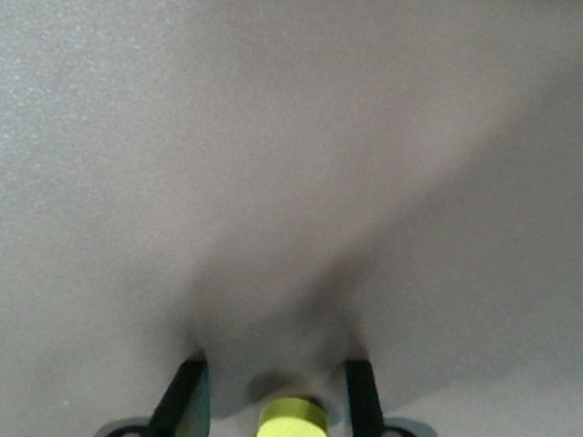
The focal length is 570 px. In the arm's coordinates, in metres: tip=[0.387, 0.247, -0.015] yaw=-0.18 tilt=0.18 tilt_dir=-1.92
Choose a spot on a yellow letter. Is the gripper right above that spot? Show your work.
Yellow letter: at (292, 431)
Spot straight below the gripper: (279, 394)
Error right in the picture ≈ 0.004 m
Error up in the picture ≈ -0.004 m
Picture right, in the arm's axes = (cos(yaw), sin(yaw)) = (cos(-0.18), sin(-0.18)) = (0.984, -0.179)
Picture up, in the arm's axes = (-sin(yaw), cos(yaw)) = (0.179, 0.984)
Move = error right · picture right + error up · picture up = 0.004 · (0.984, -0.179) + (-0.004) · (0.179, 0.984) = (0.003, -0.005) m
New position = tip + move = (0.387, 0.247) + (0.003, -0.005) = (0.390, 0.242) m
Distance to move = √(0.003² + (-0.005)²) = 0.006 m
Lined up (within 0.02 m)? 0.006 < 0.02, so yes
